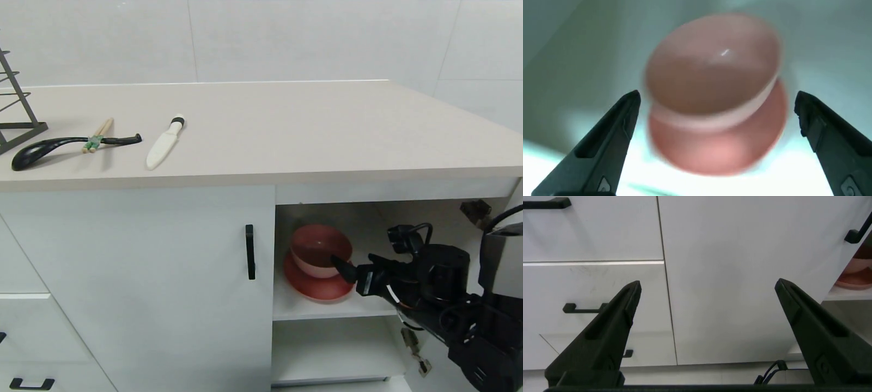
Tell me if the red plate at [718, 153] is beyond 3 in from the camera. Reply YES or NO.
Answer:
YES
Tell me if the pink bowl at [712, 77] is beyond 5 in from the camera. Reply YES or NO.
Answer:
YES
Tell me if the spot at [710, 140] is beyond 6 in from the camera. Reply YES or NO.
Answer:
YES
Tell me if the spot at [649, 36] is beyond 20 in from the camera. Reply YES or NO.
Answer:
NO
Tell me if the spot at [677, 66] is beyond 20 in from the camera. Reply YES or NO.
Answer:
NO
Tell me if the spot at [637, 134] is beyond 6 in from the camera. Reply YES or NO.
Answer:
YES
